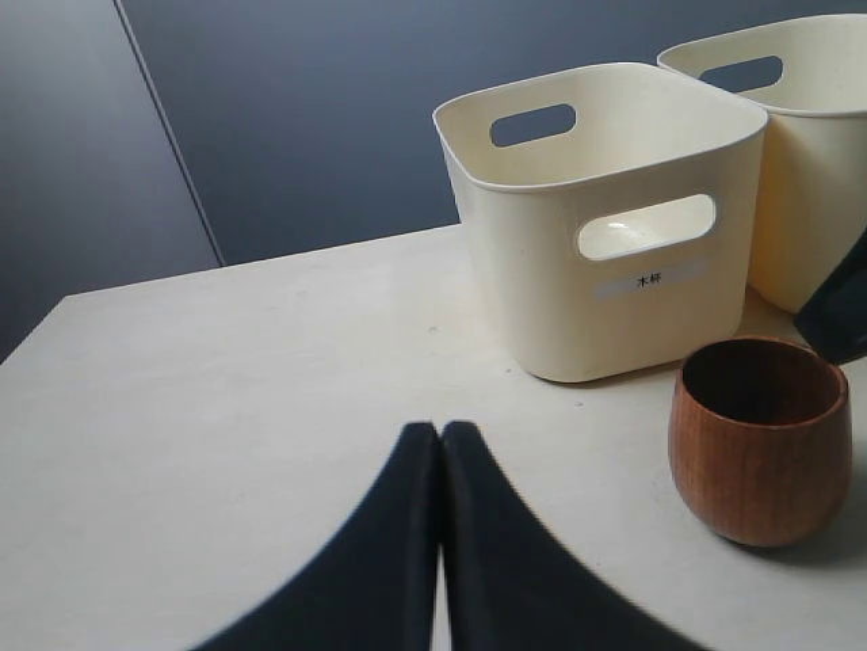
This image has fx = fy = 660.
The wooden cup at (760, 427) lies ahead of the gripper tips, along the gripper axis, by 145 mm.
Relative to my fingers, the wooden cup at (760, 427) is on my right.
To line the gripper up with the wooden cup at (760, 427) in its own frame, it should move 137 mm right and 80 mm down.
